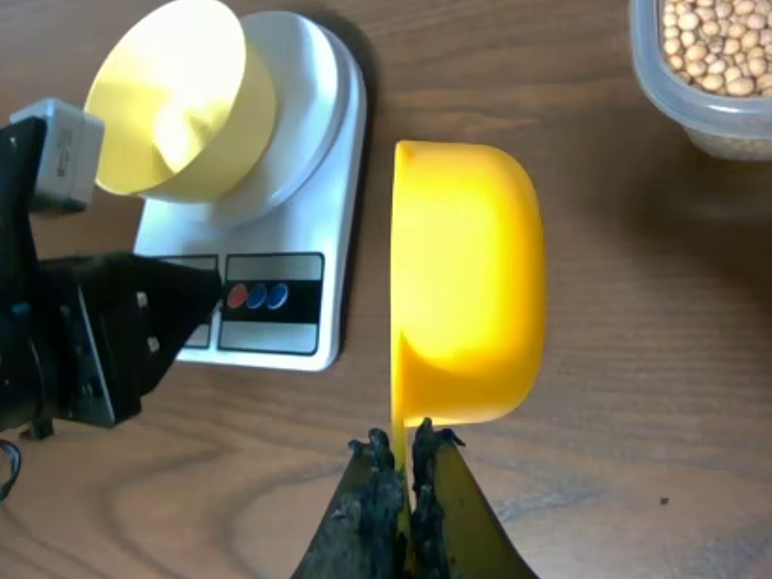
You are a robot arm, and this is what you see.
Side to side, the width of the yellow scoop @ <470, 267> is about 2.6 centimeters.
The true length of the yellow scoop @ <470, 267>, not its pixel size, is 4.8 centimeters.
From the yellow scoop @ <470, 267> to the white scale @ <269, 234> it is 26.3 centimeters.
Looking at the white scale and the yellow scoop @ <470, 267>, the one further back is the white scale.
